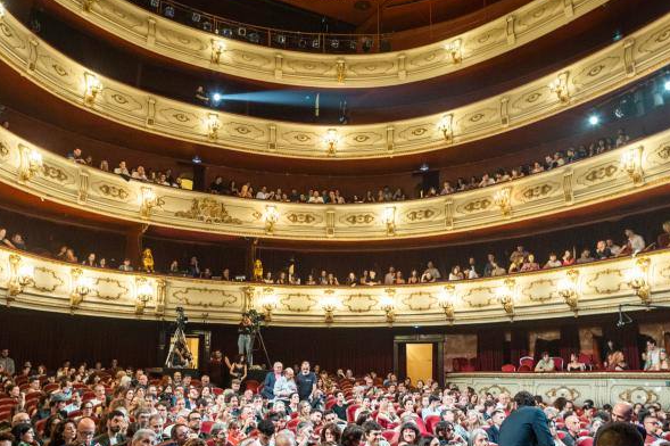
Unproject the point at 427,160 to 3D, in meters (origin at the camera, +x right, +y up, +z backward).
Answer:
(3.10, 2.07, -20.36)

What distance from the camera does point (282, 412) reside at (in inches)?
332

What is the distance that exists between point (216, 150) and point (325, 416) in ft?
40.7

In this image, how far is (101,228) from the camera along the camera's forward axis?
18125mm

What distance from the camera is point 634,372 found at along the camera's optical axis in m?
12.4

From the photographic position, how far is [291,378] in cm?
1146

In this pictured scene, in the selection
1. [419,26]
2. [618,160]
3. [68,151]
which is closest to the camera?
[618,160]

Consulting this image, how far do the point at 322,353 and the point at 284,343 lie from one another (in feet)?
4.35

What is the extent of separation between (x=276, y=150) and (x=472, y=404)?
1133cm

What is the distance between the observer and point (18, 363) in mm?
15583

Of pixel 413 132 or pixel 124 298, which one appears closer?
pixel 124 298

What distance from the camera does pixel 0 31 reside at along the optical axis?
13.2 m

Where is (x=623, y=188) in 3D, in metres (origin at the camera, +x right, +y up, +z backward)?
(6.94, 0.83, -14.50)

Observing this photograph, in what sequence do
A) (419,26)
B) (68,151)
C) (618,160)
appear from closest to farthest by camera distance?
(618,160) → (68,151) → (419,26)

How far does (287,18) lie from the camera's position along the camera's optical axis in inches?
899

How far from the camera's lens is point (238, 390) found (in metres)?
14.1

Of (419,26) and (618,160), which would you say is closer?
(618,160)

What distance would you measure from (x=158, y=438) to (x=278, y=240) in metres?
12.8

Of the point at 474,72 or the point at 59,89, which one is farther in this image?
the point at 474,72

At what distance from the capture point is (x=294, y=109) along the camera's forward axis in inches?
880

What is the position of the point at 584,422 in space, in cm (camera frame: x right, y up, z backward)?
(358, -287, -850)

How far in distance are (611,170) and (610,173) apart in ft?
0.29

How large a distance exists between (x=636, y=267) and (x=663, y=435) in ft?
22.8
